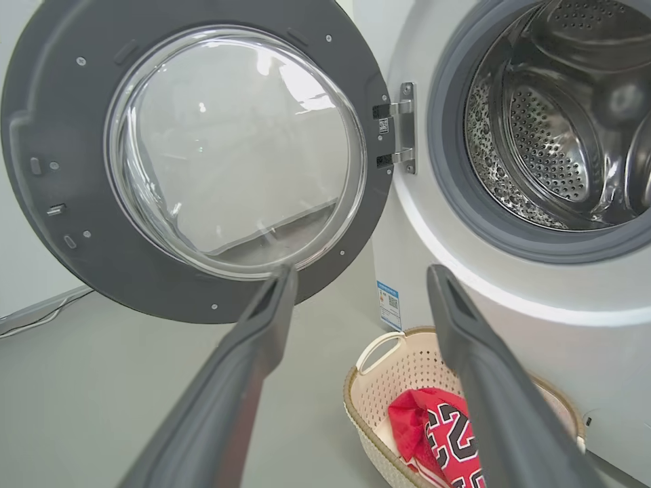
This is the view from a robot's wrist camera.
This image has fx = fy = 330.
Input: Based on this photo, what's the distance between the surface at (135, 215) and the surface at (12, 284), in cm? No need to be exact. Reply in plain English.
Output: Straight-line distance, the surface at (135, 215) to the surface at (12, 284): 87 cm.
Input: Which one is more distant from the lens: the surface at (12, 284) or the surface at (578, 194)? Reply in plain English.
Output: Checking the surface at (12, 284) against the surface at (578, 194), the farther from the camera turns out to be the surface at (12, 284).
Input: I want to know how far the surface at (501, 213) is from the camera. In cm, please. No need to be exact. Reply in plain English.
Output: The z-distance from the camera to the surface at (501, 213) is 45 cm.
